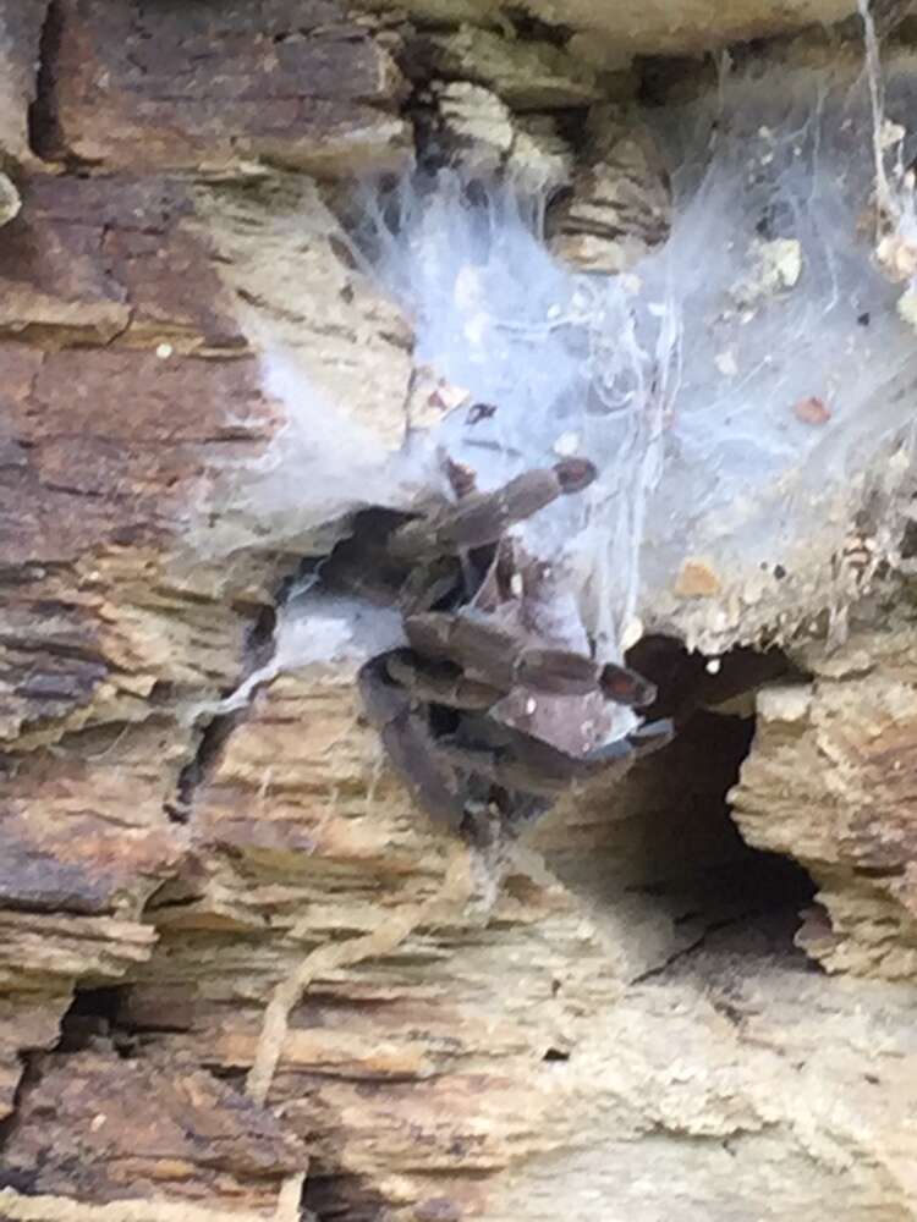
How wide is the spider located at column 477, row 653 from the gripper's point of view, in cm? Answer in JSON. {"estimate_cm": 3.6}
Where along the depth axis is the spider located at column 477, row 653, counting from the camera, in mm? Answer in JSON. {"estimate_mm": 214}
